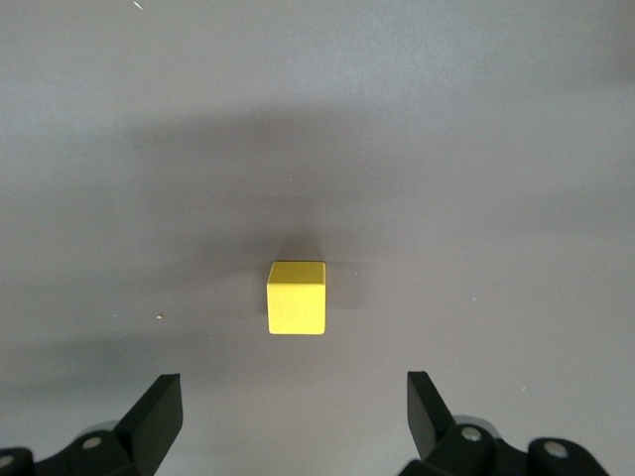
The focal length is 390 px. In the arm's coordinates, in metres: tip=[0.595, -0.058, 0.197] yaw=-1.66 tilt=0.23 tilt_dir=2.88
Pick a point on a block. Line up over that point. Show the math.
Block: at (298, 297)
Spot straight below the gripper: (314, 231)
Offset right in the picture ≈ -0.013 m
Offset up in the picture ≈ -0.045 m
Picture right, in the arm's axes = (cos(yaw), sin(yaw)) = (cos(-1.66), sin(-1.66)) = (-0.089, -0.996)
Picture up, in the arm's axes = (-sin(yaw), cos(yaw)) = (0.996, -0.089)
Move = offset right · picture right + offset up · picture up = -0.013 · (-0.089, -0.996) + (-0.045) · (0.996, -0.089) = (-0.044, 0.017) m
New position = tip + move = (0.595, -0.058) + (-0.044, 0.017) = (0.551, -0.041) m
Length of the move = √((-0.044)² + 0.017²) = 0.047 m
Lined up before the move (within 0.02 m)? 0.047 ≥ 0.02, so no
